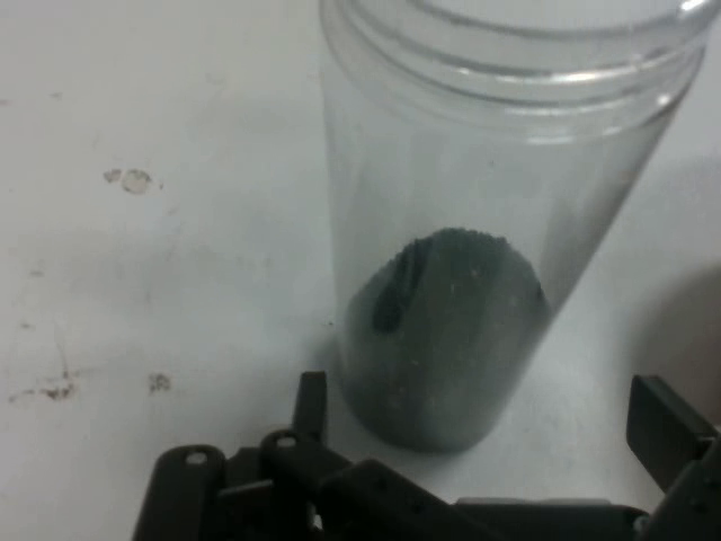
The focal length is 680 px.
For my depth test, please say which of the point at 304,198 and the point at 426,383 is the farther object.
point at 304,198
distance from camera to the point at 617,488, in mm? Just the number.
230
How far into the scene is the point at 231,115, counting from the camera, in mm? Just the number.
313
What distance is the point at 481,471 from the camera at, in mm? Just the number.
232
